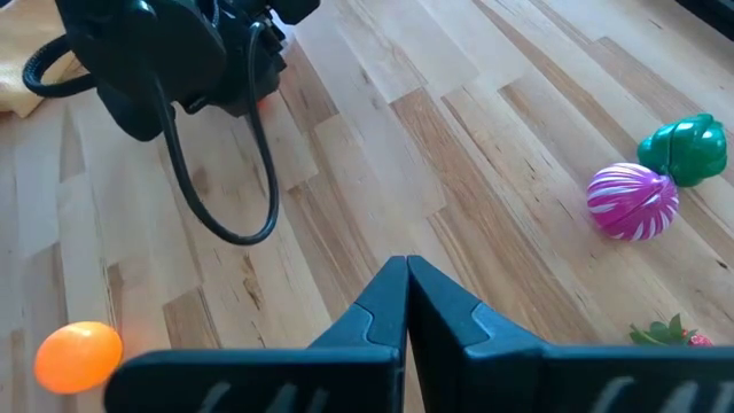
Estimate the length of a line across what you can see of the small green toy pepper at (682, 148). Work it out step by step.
Real span ≈ 4.6 cm
Edge pixels: (674, 123), (694, 184)
Span in the image = √((694 − 674)² + (184 − 123)²) = 64 px
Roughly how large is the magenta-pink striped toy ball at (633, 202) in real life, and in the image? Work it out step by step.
Real span ≈ 5.2 cm
Edge pixels: (633, 164), (633, 240)
Span in the image = 240 − 164 = 76 px
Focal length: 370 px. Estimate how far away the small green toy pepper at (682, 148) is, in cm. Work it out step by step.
Depth = focal length × real span / span in the image = 370 × 4.6 / 64 = 26.6 cm
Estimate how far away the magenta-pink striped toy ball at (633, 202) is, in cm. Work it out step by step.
Depth = focal length × real span / span in the image = 370 × 5.2 / 76 = 25.3 cm
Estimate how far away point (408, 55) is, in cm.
37.7
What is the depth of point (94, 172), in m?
0.392
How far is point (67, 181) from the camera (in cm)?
39.3
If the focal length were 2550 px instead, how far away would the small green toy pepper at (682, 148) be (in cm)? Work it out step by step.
Depth = focal length × real span / span in the image = 2550 × 4.6 / 64 = 183.3 cm
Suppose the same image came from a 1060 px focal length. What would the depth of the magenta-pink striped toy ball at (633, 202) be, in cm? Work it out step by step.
Depth = focal length × real span / span in the image = 1060 × 5.2 / 76 = 72.5 cm
